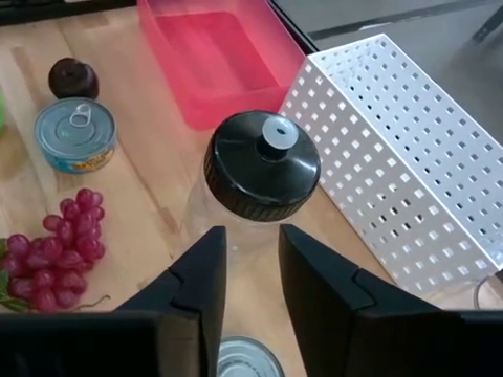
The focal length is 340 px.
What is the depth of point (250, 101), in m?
0.43
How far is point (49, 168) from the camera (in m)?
0.38
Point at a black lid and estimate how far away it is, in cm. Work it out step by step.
Location: (262, 168)
Edges: (211, 141), (311, 191)
Span in the image = √((311 − 211)² + (191 − 141)²) = 112 px
True span ≈ 6.2 cm
Distance = focal length × true span / span in the image = 340 × 6.2 / 112 = 18.8 cm
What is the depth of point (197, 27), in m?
0.56
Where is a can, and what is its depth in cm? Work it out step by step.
Location: (75, 127)
Edges: (35, 135), (115, 135)
Span in the image = 115 − 35 = 80 px
True span ≈ 8.2 cm
Distance = focal length × true span / span in the image = 340 × 8.2 / 80 = 34.8 cm
